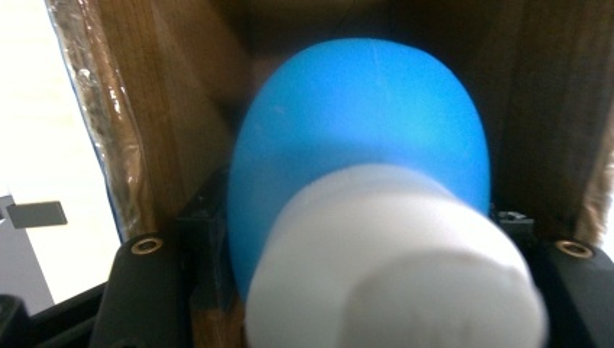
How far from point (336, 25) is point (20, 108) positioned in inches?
9.49

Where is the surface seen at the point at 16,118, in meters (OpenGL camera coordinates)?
(-0.221, 0.043, -0.237)

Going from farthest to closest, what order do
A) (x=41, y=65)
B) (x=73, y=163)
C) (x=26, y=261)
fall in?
(x=26, y=261) → (x=73, y=163) → (x=41, y=65)

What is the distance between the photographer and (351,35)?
0.684 ft

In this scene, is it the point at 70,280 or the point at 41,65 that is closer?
the point at 41,65

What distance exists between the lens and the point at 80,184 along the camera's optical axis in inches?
9.97

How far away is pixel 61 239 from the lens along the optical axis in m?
0.27

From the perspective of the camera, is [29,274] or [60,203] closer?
[60,203]

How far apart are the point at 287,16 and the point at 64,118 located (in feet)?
0.60

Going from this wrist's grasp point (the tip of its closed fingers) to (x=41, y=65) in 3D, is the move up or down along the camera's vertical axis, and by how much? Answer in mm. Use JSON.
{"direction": "up", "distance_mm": 85}

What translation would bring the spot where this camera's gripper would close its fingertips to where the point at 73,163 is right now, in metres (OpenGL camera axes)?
(-0.196, 0.016, -0.134)

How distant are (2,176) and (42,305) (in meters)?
0.13

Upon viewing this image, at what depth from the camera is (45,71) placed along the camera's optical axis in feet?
0.74

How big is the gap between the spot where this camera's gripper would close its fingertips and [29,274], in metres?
0.32

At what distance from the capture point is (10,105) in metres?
0.23

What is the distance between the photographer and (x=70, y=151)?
0.24 m

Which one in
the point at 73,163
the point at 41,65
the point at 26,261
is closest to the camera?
the point at 41,65

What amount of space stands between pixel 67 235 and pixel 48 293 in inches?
2.68

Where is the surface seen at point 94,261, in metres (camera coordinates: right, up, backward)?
(-0.189, -0.078, -0.277)

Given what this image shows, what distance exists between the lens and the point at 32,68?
225mm

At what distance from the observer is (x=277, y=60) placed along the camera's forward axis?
213 mm

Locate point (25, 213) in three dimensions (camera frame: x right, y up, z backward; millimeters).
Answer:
(-237, -33, -262)

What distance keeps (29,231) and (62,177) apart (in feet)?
0.21

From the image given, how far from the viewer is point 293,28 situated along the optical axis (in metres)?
0.21

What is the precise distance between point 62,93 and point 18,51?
0.04 meters
